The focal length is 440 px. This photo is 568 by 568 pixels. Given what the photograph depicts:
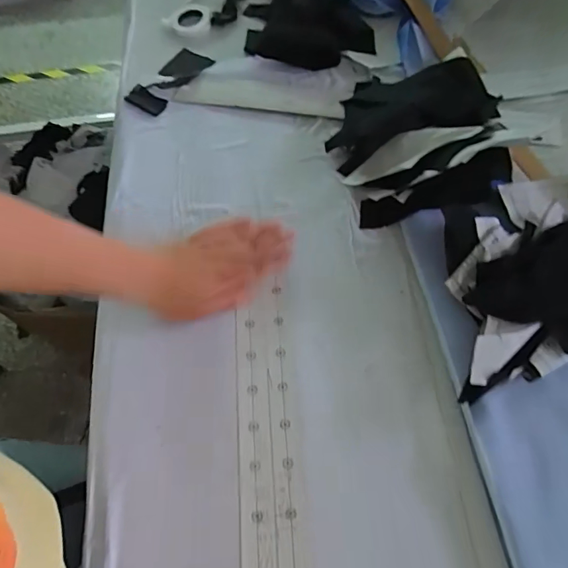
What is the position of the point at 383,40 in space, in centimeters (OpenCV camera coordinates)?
(13.9, -34.0, 61.8)

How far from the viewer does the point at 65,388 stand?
129.6cm

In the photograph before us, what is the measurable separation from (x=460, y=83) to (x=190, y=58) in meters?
0.373

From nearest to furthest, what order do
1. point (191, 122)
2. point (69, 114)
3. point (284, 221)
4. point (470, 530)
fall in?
point (470, 530) < point (284, 221) < point (191, 122) < point (69, 114)

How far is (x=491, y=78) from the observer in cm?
57.7

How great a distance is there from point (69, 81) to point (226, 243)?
6.319ft

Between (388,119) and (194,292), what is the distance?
28.8 cm

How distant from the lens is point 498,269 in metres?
0.403

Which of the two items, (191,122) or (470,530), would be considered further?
(191,122)

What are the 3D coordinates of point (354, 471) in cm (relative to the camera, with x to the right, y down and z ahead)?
(6.2, 16.3, 38.7)

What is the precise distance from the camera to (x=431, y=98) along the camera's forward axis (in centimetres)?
49.5

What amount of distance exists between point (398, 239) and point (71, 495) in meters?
0.448

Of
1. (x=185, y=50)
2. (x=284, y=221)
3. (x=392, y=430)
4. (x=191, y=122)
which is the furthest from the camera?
(x=185, y=50)

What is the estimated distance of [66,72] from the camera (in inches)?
78.47

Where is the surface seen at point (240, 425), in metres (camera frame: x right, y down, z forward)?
(-0.040, 0.132, 0.413)

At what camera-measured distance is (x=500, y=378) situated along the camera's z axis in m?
0.371

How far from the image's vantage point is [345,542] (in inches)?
14.29

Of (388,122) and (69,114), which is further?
(69,114)

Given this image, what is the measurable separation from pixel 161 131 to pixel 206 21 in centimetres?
21.7

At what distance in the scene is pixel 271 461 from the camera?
40.0cm

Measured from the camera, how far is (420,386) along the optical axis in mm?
407

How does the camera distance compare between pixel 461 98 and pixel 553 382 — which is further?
pixel 461 98

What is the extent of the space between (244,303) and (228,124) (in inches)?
10.20
